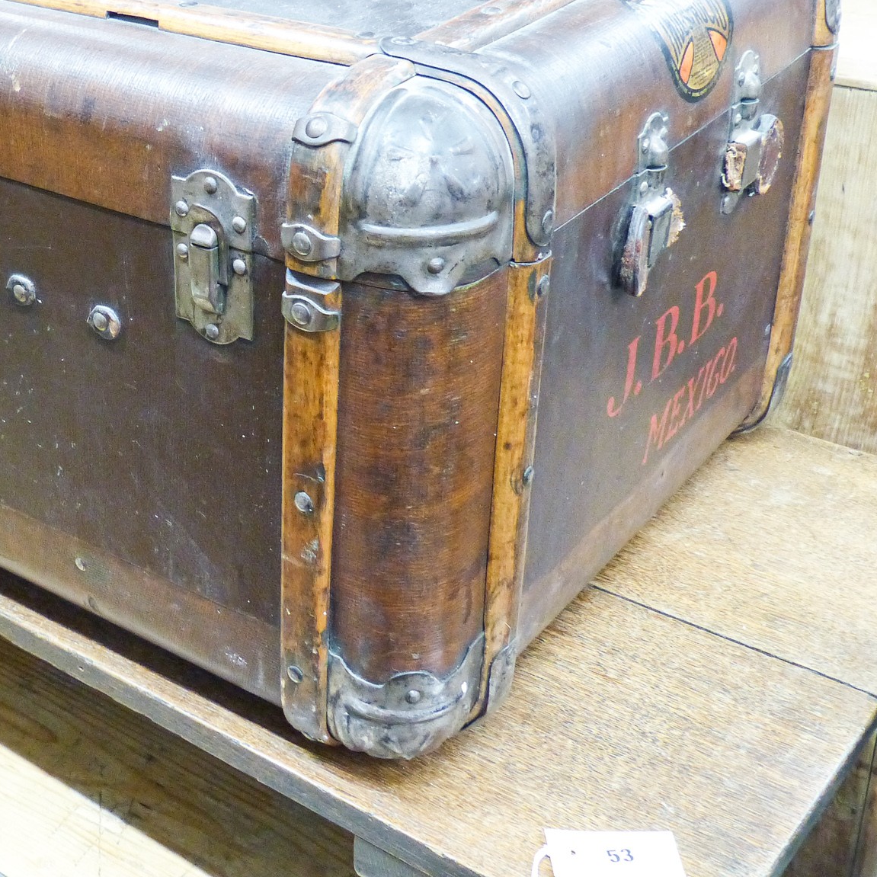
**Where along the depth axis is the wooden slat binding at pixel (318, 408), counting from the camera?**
about 3.9 ft

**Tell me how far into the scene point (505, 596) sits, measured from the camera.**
about 4.1 ft

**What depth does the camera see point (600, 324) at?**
about 4.2 ft

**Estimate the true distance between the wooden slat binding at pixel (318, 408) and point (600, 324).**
about 0.6 ft

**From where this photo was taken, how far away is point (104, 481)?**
about 4.3 ft

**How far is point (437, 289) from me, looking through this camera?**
about 3.7 ft

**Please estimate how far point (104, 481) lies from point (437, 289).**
about 0.9 ft

